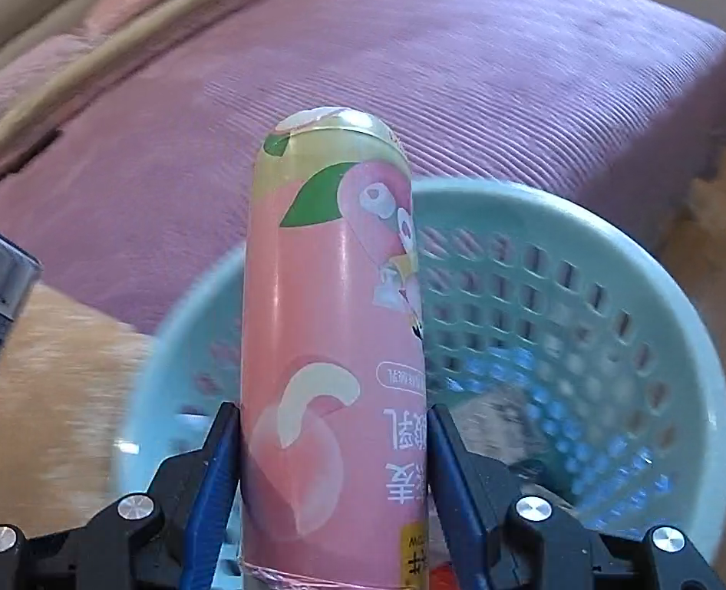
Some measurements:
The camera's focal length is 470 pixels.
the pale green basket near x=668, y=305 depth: 169 millimeters
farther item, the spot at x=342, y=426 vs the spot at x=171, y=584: the spot at x=342, y=426
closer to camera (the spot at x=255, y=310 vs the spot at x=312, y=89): the spot at x=255, y=310
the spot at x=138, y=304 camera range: 529 millimeters
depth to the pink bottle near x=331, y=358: 104 millimeters
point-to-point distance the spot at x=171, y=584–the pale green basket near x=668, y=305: 197 millimeters
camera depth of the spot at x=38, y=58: 1195 millimeters
